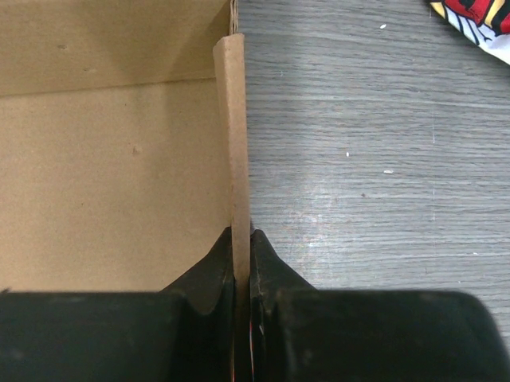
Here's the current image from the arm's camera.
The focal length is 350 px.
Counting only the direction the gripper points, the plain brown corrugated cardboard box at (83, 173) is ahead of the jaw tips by 1.5 centimeters.
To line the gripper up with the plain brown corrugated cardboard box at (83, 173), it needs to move 6.5 centimeters left.
